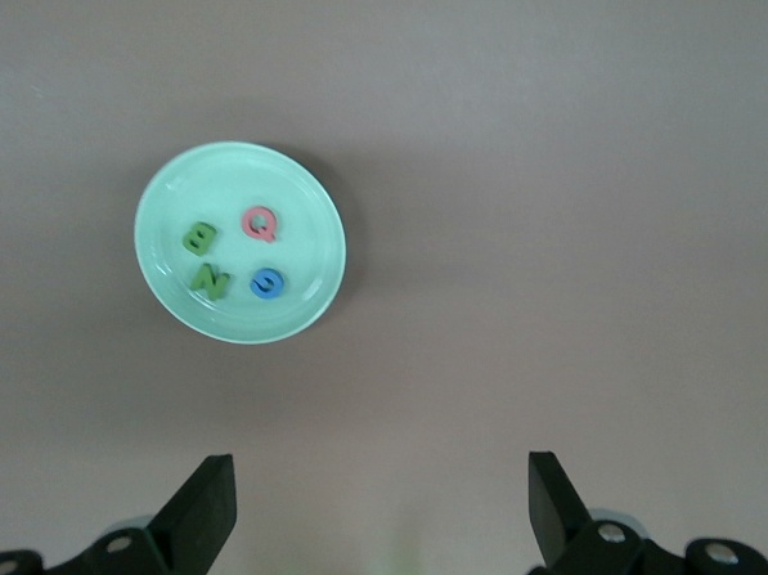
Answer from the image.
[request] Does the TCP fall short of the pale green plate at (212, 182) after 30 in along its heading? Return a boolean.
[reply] False
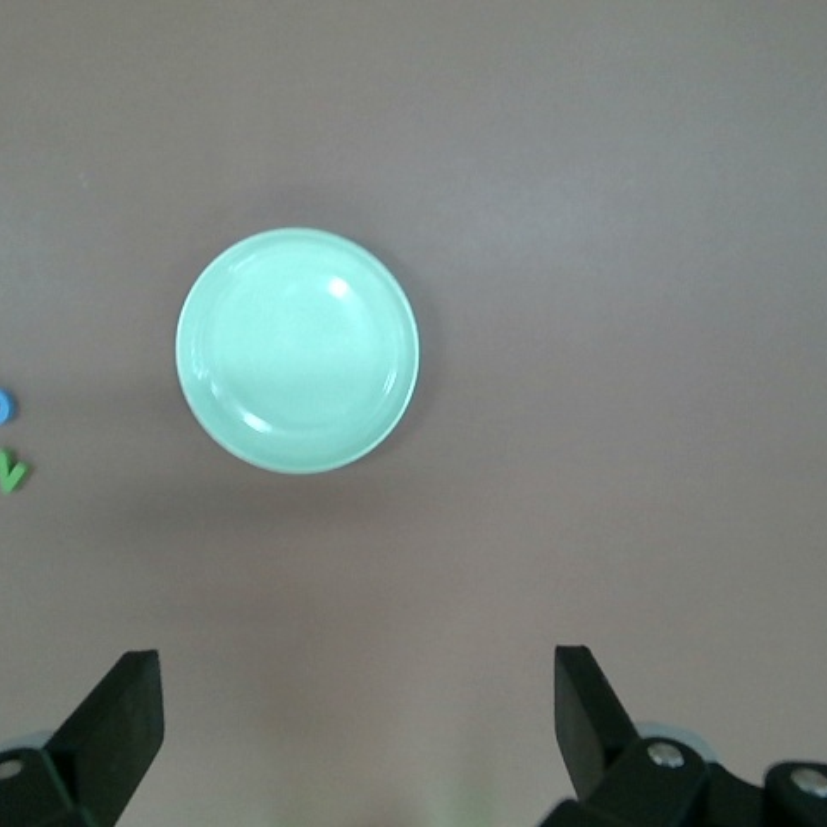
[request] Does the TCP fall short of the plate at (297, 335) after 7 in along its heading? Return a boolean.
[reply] True
